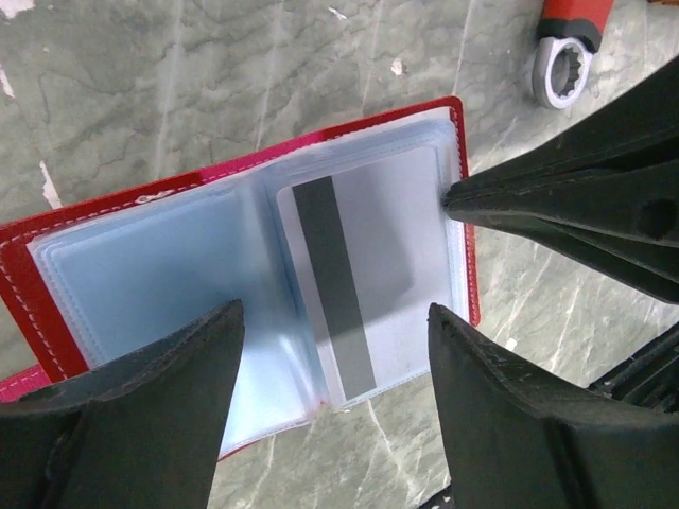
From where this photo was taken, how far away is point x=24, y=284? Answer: Roughly 119 mm from the viewpoint.
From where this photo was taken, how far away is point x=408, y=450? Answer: Roughly 230 mm from the viewpoint.
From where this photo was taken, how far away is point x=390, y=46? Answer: Roughly 159 mm from the viewpoint.
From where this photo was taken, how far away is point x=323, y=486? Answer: Roughly 207 mm from the viewpoint.
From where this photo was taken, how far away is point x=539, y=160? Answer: Roughly 123 mm from the viewpoint.
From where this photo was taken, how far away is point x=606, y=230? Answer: Roughly 102 mm from the viewpoint.
